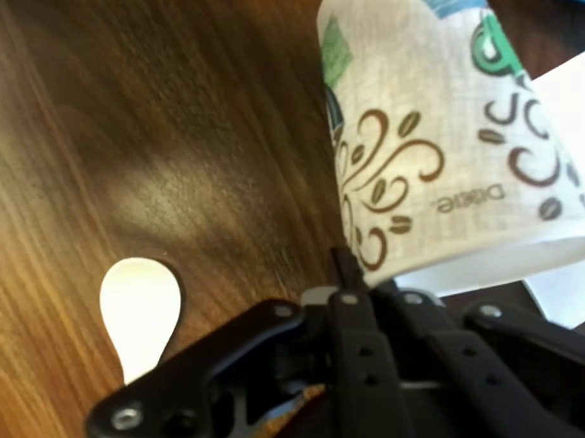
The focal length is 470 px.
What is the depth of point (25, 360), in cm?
22.9
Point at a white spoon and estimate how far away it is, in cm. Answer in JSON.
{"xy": [140, 294], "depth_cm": 22.2}
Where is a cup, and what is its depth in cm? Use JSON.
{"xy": [472, 212], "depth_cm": 12.4}
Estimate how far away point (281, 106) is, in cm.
23.0
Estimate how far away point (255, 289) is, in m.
0.23
